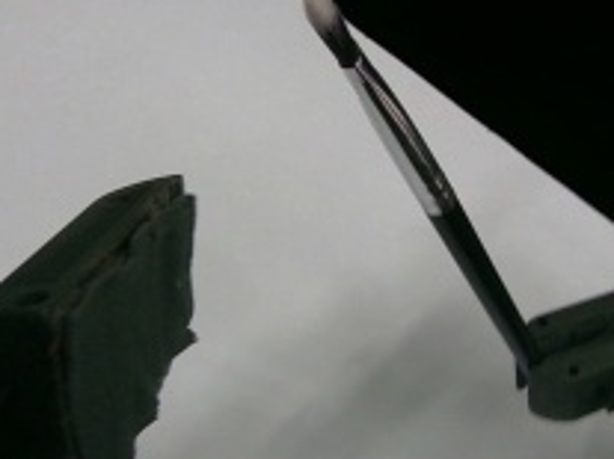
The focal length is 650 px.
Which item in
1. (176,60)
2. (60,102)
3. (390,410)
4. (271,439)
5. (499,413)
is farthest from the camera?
(176,60)

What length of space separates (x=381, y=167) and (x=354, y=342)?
0.450ft

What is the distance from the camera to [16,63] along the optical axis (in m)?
0.346

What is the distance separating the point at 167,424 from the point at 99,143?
0.493ft

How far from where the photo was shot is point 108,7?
1.350ft

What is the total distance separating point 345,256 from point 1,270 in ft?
0.515

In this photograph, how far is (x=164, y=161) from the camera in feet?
1.105

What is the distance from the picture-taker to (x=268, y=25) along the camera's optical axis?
18.45 inches

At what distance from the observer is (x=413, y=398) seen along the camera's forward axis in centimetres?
29.3

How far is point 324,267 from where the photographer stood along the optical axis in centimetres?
32.7

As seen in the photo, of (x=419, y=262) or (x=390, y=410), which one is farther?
(x=419, y=262)

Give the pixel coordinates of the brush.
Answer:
(422,176)

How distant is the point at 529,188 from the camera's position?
453mm

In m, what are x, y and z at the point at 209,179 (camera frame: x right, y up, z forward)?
(-0.049, 0.026, 0.340)

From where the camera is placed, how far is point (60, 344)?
0.238 ft

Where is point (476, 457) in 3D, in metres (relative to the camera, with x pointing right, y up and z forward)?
(0.075, -0.101, 0.283)

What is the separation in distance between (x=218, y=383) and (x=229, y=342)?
2.1cm

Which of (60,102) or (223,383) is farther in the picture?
(60,102)
